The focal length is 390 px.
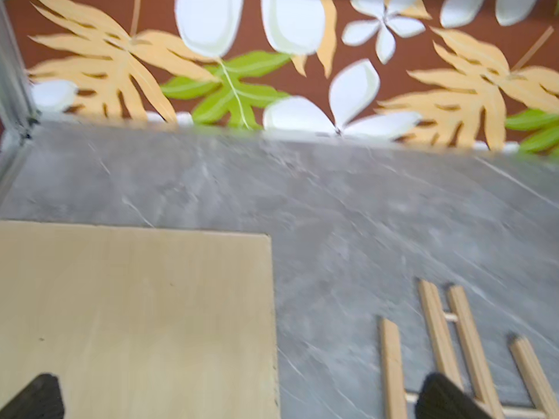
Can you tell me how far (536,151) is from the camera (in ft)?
2.150

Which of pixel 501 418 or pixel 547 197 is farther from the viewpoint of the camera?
pixel 547 197

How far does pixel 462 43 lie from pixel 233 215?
35.7 cm

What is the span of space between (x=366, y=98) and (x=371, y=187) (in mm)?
128

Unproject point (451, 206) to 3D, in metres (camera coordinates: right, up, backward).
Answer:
(0.216, 0.005, -0.528)

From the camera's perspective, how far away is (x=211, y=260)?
41.7 cm

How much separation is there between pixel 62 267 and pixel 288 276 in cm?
23.5

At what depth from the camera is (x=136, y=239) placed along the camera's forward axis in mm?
418

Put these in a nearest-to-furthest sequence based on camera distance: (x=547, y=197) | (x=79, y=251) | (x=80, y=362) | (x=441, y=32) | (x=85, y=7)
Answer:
(x=80, y=362), (x=79, y=251), (x=85, y=7), (x=441, y=32), (x=547, y=197)

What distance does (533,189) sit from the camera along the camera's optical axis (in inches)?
22.56

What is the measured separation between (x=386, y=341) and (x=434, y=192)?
226 mm

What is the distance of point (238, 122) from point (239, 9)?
6.50 inches

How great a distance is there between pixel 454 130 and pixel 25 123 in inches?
25.12

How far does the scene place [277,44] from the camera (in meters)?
0.494

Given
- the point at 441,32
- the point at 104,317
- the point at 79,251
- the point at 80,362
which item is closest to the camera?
the point at 80,362

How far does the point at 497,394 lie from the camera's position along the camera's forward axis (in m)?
0.393

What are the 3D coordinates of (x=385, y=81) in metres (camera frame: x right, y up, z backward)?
(0.143, 0.167, -0.545)

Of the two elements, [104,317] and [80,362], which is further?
[104,317]

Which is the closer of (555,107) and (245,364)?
(245,364)

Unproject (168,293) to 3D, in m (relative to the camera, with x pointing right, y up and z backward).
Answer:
(-0.113, -0.079, -0.388)

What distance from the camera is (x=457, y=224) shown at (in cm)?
51.1

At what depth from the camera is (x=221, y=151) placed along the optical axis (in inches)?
20.58

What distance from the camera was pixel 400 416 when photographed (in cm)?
35.5
